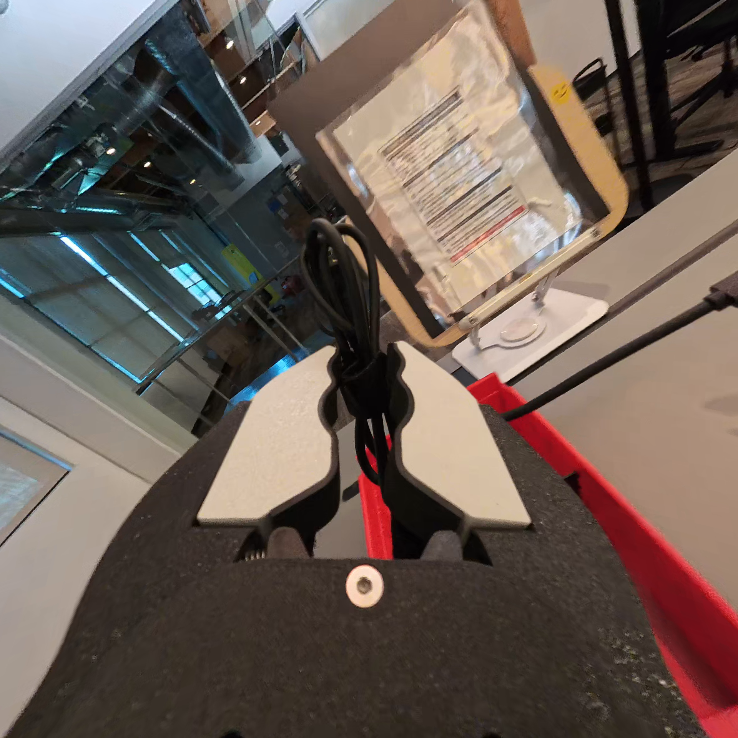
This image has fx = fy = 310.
Input: If I'm looking through this camera, how far away is the red bin at (650, 563) in cm?
Output: 22
Input: Which is farther from the spot the photo was taken from, pixel (495, 60) or pixel (391, 340)?
Output: pixel (391, 340)
Input: Depth check: is pixel (655, 168) in front of pixel (39, 661) from the camera's point of view?
Output: No.
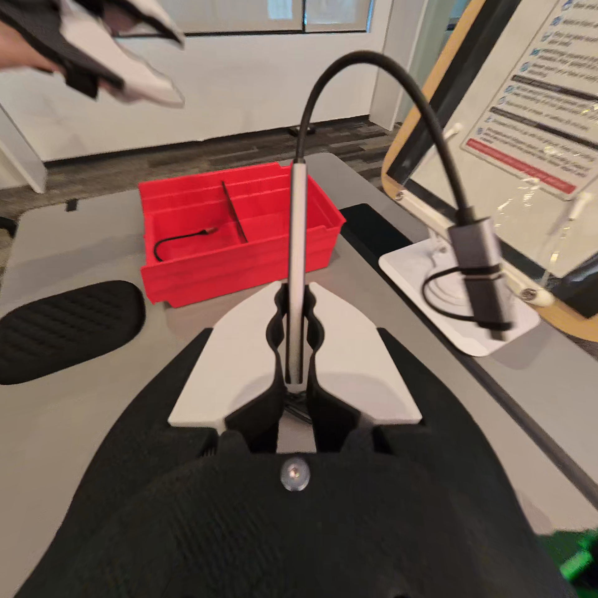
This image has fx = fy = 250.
Input: If I'm looking through this camera, how far away is the wood-framed sign at (533, 135) in cm?
Output: 24
Input: Which is farther from the spot the photo was taken from, pixel (324, 486) or the adapter at (479, 275)?
Output: adapter at (479, 275)
Input: Depth check: is pixel (342, 334) in front of the black padded chair armrest at (64, 326) from the camera's point of view?
Output: Yes.
